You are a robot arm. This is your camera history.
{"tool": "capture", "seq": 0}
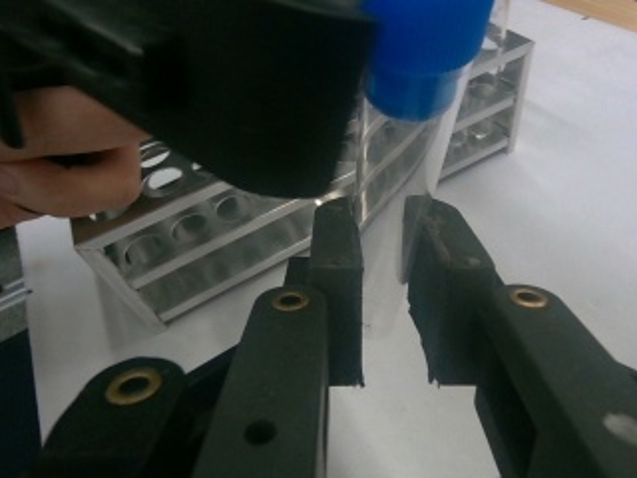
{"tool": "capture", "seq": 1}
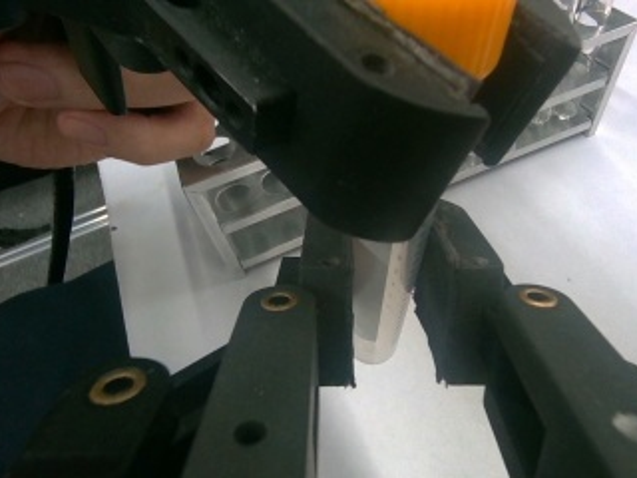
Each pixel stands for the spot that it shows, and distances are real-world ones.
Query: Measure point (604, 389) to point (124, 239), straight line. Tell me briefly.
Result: It's about 27.2 centimeters.
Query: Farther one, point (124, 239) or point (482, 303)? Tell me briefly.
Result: The more distant is point (124, 239).
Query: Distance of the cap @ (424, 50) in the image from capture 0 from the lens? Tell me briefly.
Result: About 5.0 centimeters.
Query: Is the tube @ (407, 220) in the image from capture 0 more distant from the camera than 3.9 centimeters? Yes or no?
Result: yes
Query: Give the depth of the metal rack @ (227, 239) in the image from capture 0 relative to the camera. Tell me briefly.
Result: Looks like 21.4 centimeters.
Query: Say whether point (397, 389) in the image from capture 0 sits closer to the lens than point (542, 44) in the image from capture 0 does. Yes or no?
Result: yes
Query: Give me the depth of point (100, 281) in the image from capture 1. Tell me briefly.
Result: Its depth is about 31.7 centimeters.
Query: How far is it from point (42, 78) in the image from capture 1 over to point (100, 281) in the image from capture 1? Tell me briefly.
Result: Looks like 22.8 centimeters.
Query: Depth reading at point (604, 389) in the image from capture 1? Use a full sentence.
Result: Point (604, 389) in the image from capture 1 sits about 5.3 centimeters away.
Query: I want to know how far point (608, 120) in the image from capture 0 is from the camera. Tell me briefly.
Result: 27.9 centimeters or so.
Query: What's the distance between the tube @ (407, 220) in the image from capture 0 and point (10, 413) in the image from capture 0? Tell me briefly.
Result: The distance is about 28.4 centimeters.
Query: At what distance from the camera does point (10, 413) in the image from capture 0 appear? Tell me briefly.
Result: About 26.0 centimeters.
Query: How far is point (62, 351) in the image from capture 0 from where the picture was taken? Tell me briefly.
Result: Estimated at 23.6 centimeters.
